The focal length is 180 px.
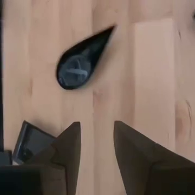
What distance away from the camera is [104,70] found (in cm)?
21.2

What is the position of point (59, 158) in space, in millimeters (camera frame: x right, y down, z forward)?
(-13, 21, 59)

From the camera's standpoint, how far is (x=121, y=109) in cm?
20.6

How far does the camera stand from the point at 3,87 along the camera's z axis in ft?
0.841

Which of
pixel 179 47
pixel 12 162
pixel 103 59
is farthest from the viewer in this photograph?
pixel 12 162

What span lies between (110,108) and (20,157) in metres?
0.136

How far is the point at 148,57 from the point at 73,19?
0.107 metres

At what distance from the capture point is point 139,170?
0.071m

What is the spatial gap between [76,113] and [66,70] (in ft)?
0.183

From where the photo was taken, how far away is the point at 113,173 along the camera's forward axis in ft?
0.681

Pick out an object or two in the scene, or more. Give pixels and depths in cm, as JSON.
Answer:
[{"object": "teardrop plate", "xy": [81, 56], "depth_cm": 20.4}, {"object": "square plate", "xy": [30, 142], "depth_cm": 22.6}]

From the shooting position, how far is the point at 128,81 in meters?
0.205

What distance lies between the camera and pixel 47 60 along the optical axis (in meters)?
0.235

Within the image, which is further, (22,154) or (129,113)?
(22,154)

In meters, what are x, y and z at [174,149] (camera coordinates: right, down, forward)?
(0.080, 0.054, 0.190)

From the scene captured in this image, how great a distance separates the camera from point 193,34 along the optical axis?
0.615 feet

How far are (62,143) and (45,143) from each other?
0.167m

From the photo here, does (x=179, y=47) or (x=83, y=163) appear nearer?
(x=179, y=47)
